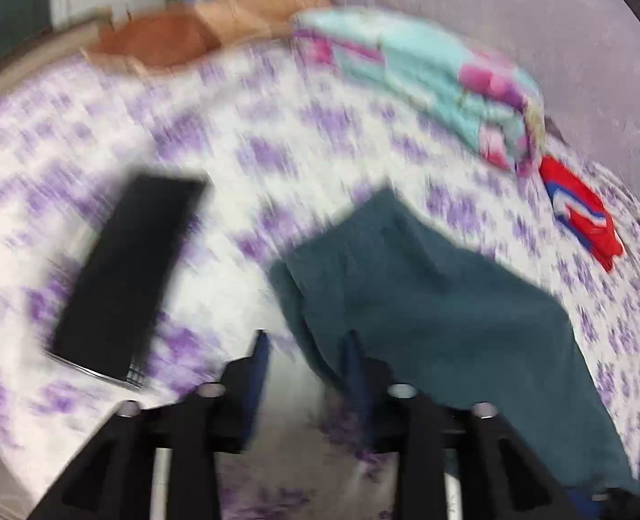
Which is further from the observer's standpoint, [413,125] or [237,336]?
[413,125]

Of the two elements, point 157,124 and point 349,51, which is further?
point 349,51

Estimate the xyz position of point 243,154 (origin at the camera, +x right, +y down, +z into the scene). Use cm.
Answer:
(-6.2, -8.7, 21.1)

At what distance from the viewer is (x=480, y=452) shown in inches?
1.95

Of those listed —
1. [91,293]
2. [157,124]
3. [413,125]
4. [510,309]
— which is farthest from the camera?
[413,125]

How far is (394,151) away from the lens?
259 mm

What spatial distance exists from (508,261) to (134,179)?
0.318 meters

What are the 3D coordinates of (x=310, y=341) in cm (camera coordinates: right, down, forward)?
(-0.5, 4.3, 14.3)

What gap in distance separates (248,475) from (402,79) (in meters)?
0.450

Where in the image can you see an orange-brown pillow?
(163,41)

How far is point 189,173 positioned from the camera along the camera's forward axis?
19.2 cm

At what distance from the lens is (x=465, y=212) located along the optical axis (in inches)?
9.12

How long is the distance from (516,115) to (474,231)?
0.667ft

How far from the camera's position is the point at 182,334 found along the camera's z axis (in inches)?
5.14

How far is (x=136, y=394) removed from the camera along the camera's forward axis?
105mm

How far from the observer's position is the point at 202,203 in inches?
7.09

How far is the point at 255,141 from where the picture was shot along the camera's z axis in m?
0.223

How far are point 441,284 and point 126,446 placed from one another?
0.175 m
